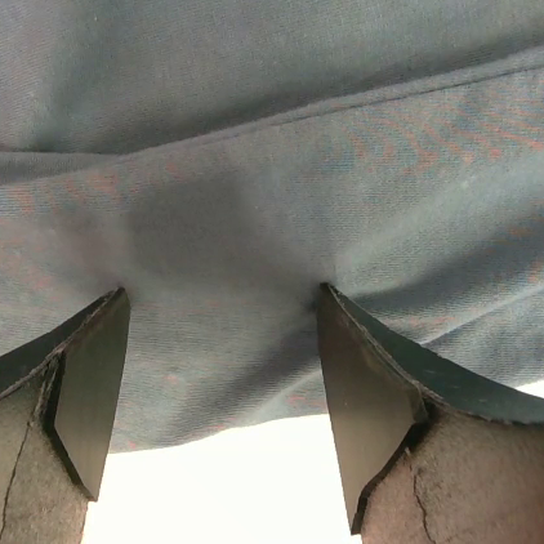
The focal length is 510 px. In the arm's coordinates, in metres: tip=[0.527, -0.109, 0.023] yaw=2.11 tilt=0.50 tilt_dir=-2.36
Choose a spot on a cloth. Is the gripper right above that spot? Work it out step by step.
Cloth: at (215, 121)
Going straight down, the gripper lands at: (221, 291)
Gap right in the image ≈ -0.001 m
Gap up in the image ≈ 0.052 m
Image right, in the arm's axes = (cos(yaw), sin(yaw)) = (cos(2.11), sin(2.11)) = (-0.513, 0.858)
Image up, in the arm's axes = (-sin(yaw), cos(yaw)) = (-0.858, -0.513)
Move = gap right × image right + gap up × image up = -0.001 × (-0.513, 0.858) + 0.052 × (-0.858, -0.513) = (-0.044, -0.028) m
New position = tip + move = (0.527, -0.109) + (-0.044, -0.028) = (0.483, -0.137) m
Distance to move = √((-0.044)² + (-0.028)²) = 0.052 m
Lined up (within 0.02 m)? 0.052 ≥ 0.02, so no
